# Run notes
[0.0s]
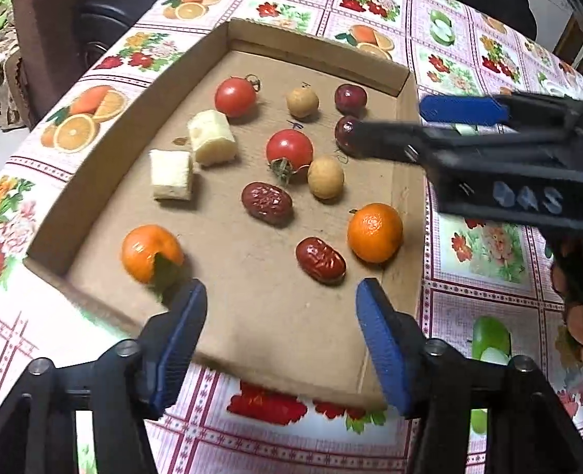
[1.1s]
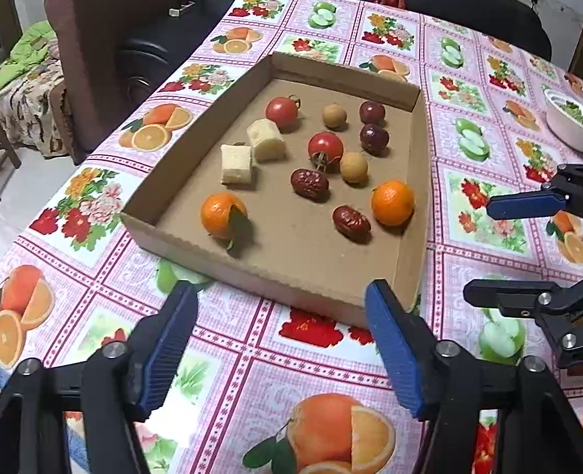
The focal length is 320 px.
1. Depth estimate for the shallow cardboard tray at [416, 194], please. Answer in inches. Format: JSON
{"estimate_in": 10.0}
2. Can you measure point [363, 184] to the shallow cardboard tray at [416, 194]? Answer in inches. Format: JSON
{"estimate_in": 2.0}
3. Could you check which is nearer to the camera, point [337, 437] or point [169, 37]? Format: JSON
{"estimate": "point [337, 437]"}
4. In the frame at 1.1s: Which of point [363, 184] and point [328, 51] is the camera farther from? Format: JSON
{"estimate": "point [328, 51]"}
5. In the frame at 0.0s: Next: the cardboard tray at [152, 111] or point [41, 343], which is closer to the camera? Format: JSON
{"estimate": "point [41, 343]"}
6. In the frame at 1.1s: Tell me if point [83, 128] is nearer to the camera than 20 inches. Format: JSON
{"estimate": false}
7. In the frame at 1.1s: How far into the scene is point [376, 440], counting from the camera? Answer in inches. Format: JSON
{"estimate_in": 6.2}
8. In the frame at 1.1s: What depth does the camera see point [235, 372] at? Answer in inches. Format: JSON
{"estimate_in": 7.2}
